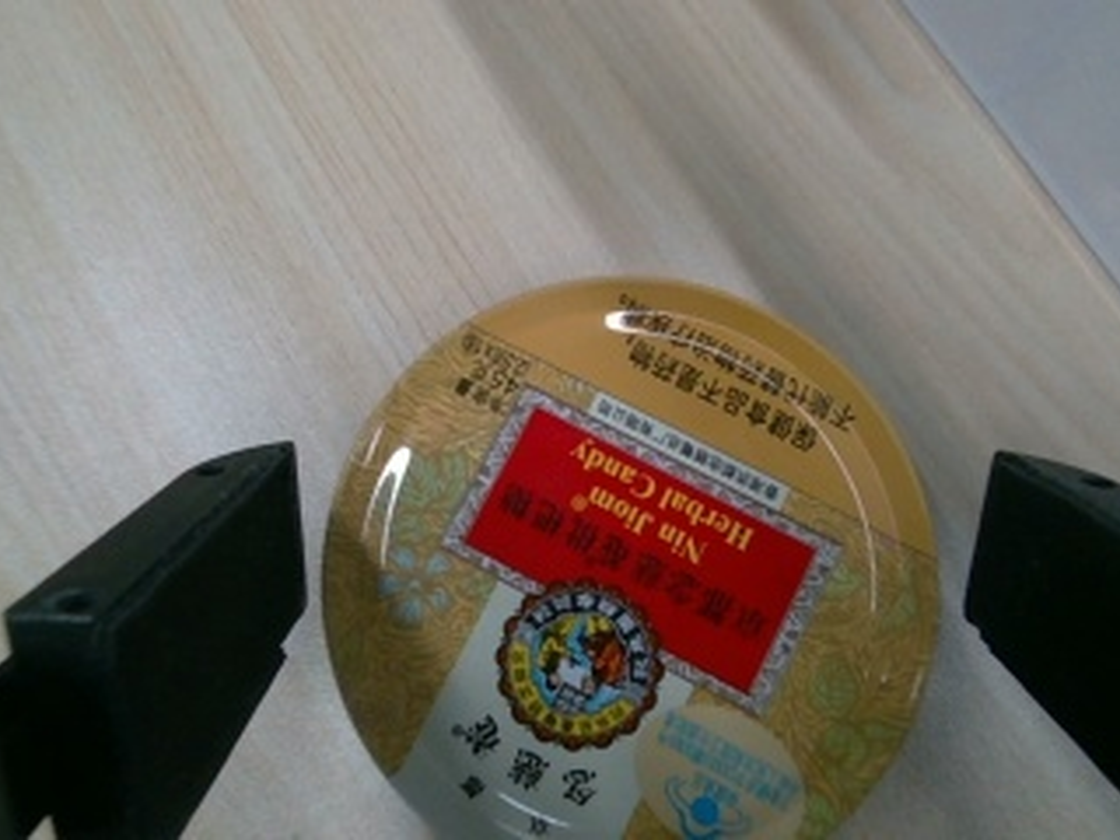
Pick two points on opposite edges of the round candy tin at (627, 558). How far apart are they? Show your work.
Physical size ≈ 6.9 cm
Opposite edges: (327, 558), (932, 558)
Size in pixels = 932 − 327 = 605 px
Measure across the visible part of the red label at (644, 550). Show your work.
Physical size ≈ 3.6 cm
Opposite edges: (499, 476), (783, 621)
Size in pixels = √((783 − 499)² + (621 − 476)²) = 319 px
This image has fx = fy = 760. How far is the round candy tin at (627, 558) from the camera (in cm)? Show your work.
Distance = focal length × physical size / size in pixels = 760 × 6.9 / 605 = 8.7 cm
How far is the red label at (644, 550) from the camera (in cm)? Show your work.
Distance = focal length × physical size / size in pixels = 760 × 3.6 / 319 = 8.6 cm
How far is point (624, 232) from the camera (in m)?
0.117
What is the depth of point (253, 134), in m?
0.121
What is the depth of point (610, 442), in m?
0.089
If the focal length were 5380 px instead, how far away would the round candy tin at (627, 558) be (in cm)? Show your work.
Distance = focal length × physical size / size in pixels = 5380 × 6.9 / 605 = 61.4 cm
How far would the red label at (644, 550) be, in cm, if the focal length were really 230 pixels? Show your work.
Distance = focal length × physical size / size in pixels = 230 × 3.6 / 319 = 2.6 cm
